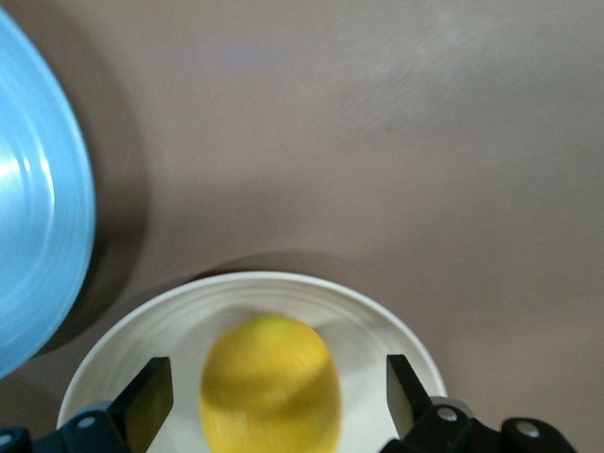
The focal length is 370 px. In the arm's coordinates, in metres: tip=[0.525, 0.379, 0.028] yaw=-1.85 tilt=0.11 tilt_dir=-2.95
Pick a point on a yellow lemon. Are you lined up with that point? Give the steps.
Yellow lemon: at (272, 381)
Going straight down, the gripper lands at: (280, 360)
Gap right in the image ≈ -0.003 m
Gap up in the image ≈ -0.003 m
Image right, in the arm's axes = (cos(yaw), sin(yaw)) = (cos(-1.85), sin(-1.85)) = (-0.276, -0.961)
Image up, in the arm's axes = (-sin(yaw), cos(yaw)) = (0.961, -0.276)
Move = gap right · image right + gap up · image up = -0.003 · (-0.276, -0.961) + (-0.003) · (0.961, -0.276) = (-0.002, 0.004) m
Goal = tip + move = (0.525, 0.379) + (-0.002, 0.004) = (0.523, 0.383) m
Distance to move = √((-0.002)² + 0.004²) = 0.004 m
Lined up (within 0.02 m)? 0.004 < 0.02, so yes
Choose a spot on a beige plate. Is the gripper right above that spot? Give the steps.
Beige plate: at (377, 326)
Going straight down, the gripper lands at: (280, 360)
Gap right in the image ≈ 0.050 m
Gap up in the image ≈ 0.005 m
Image right, in the arm's axes = (cos(yaw), sin(yaw)) = (cos(-1.85), sin(-1.85)) = (-0.276, -0.961)
Image up, in the arm's axes = (-sin(yaw), cos(yaw)) = (0.961, -0.276)
Move = gap right · image right + gap up · image up = 0.050 · (-0.276, -0.961) + 0.005 · (0.961, -0.276) = (-0.009, -0.049) m
Goal = tip + move = (0.525, 0.379) + (-0.009, -0.049) = (0.516, 0.330) m
Distance to move = √((-0.009)² + (-0.049)²) = 0.050 m
Lined up (within 0.02 m)? 0.050 ≥ 0.02, so no
